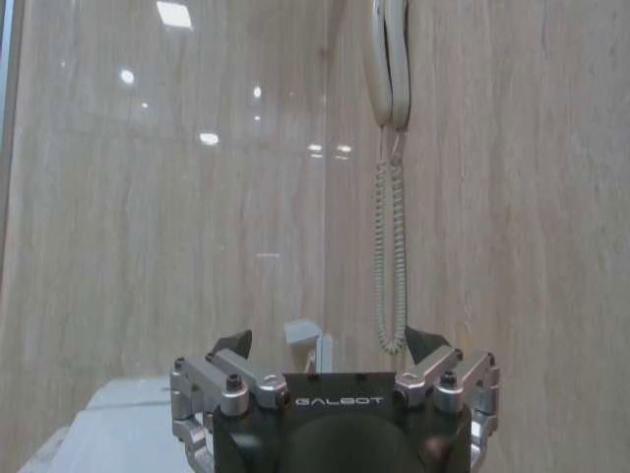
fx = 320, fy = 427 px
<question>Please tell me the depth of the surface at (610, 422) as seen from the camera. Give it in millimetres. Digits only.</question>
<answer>221</answer>
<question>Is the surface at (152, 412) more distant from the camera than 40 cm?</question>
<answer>yes</answer>
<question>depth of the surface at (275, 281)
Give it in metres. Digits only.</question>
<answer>1.155</answer>
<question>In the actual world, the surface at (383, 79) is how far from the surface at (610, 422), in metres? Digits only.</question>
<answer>0.465</answer>
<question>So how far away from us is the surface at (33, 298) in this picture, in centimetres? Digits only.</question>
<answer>100.5</answer>
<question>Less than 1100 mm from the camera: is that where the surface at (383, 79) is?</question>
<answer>yes</answer>
